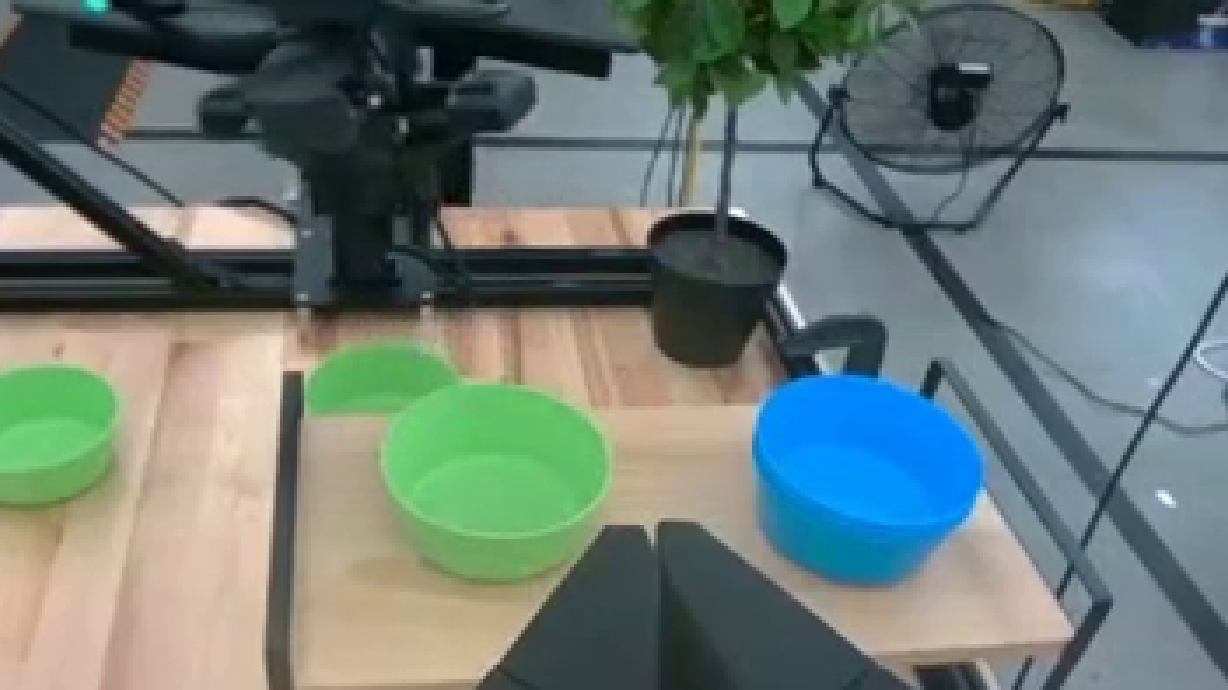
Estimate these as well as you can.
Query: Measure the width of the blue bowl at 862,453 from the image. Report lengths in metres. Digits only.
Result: 0.113
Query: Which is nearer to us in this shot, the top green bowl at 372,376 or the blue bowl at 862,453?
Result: blue bowl
